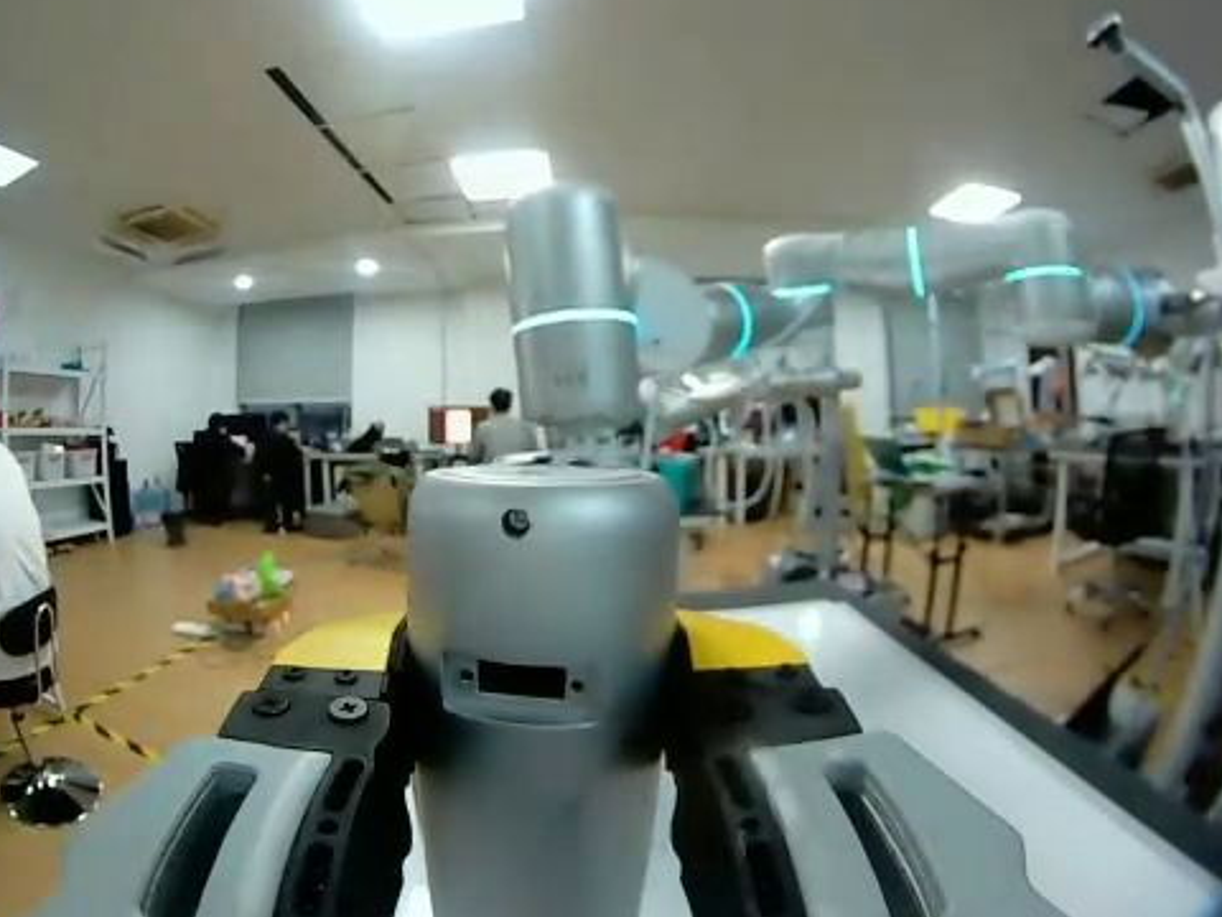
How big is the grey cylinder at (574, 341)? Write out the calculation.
Physical span ≈ 19.0 cm
Endpoints: (562, 186), (582, 430)
Apparent span = √((582 − 562)² + (430 − 186)²) = 245 px
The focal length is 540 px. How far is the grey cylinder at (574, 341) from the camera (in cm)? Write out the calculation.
Depth = focal length × physical span / apparent span = 540 × 19.0 / 245 = 41.9 cm
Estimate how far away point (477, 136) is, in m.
2.799
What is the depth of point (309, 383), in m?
5.263
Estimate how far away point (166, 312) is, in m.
4.542
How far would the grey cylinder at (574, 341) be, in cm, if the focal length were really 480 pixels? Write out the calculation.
Depth = focal length × physical span / apparent span = 480 × 19.0 / 245 = 37.2 cm
